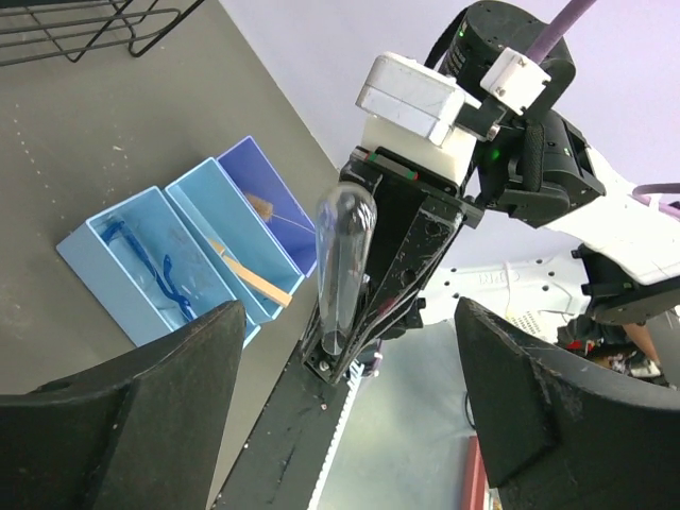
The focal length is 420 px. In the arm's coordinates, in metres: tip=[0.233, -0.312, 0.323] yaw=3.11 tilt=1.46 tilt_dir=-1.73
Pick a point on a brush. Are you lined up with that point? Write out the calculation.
Brush: at (268, 289)
Spot straight below the gripper: (59, 408)
Error right in the image: about 0.135 m
Error up in the image: about 0.131 m
Image right, in the arm's axes = (cos(yaw), sin(yaw)) = (cos(3.11), sin(3.11)) = (-1.000, 0.032)
Image up, in the arm's axes = (-sin(yaw), cos(yaw)) = (-0.032, -1.000)
Move = error right * image right + error up * image up = 0.135 * (-1.000, 0.032) + 0.131 * (-0.032, -1.000) = (-0.139, -0.127) m
Target = tip + move = (0.233, -0.312) + (-0.139, -0.127) = (0.094, -0.439) m
Distance to move = sqrt((-0.139)^2 + (-0.127)^2) = 0.188 m
Lined up (within 0.02 m)? 0.188 >= 0.02, so no
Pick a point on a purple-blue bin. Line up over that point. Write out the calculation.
Purple-blue bin: at (244, 162)
Spot straight below the gripper: (59, 408)
Error right in the image: about 0.092 m
Error up in the image: about 0.292 m
Image right, in the arm's axes = (cos(yaw), sin(yaw)) = (cos(3.11), sin(3.11)) = (-1.000, 0.032)
Image up, in the arm's axes = (-sin(yaw), cos(yaw)) = (-0.032, -1.000)
Move = error right * image right + error up * image up = 0.092 * (-1.000, 0.032) + 0.292 * (-0.032, -1.000) = (-0.101, -0.289) m
Target = tip + move = (0.233, -0.312) + (-0.101, -0.289) = (0.132, -0.601) m
Distance to move = sqrt((-0.101)^2 + (-0.289)^2) = 0.306 m
Lined up to begin with (within 0.02 m)? 0.306 >= 0.02, so no
